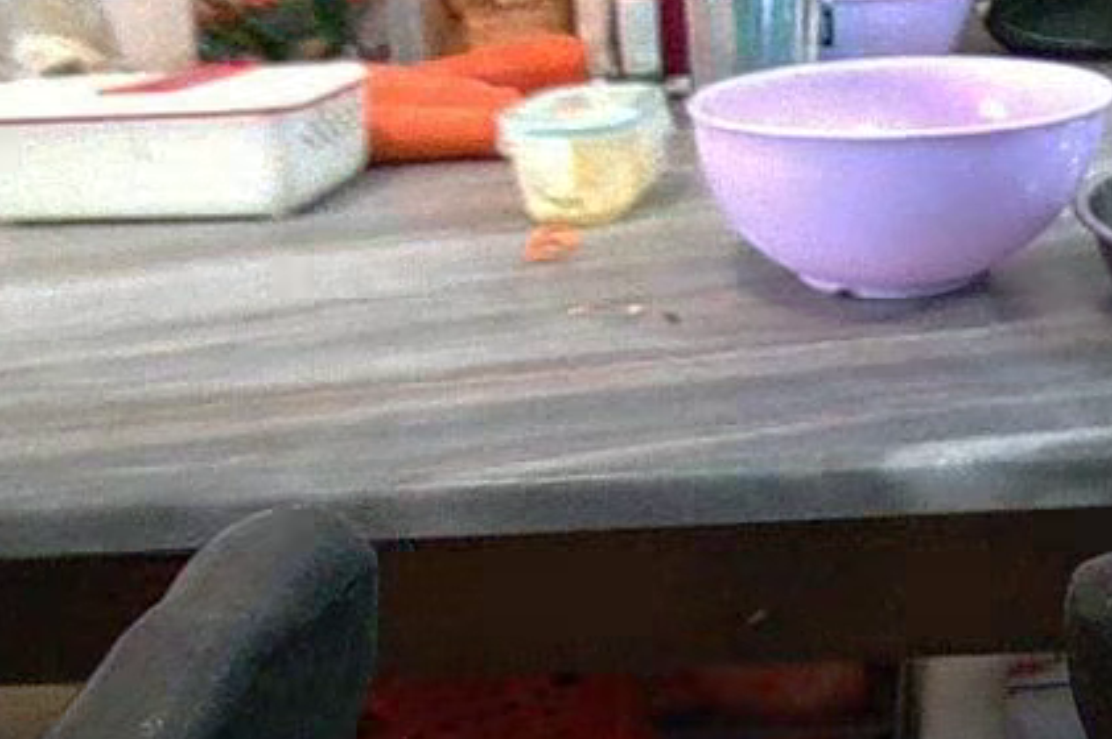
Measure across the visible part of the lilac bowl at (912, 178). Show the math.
Actual span ≈ 12.0 cm
Edge pixels: (703, 178), (1081, 178)
Apparent span = 1081 - 703 = 378 px
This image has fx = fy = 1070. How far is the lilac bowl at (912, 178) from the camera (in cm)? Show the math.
Depth = focal length · actual span / apparent span = 1070 · 12.0 / 378 = 34.0 cm
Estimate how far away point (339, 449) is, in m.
0.300
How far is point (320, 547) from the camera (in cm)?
8.8
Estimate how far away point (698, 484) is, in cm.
27.6
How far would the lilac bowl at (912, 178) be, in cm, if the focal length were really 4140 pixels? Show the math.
Depth = focal length · actual span / apparent span = 4140 · 12.0 / 378 = 131.4 cm
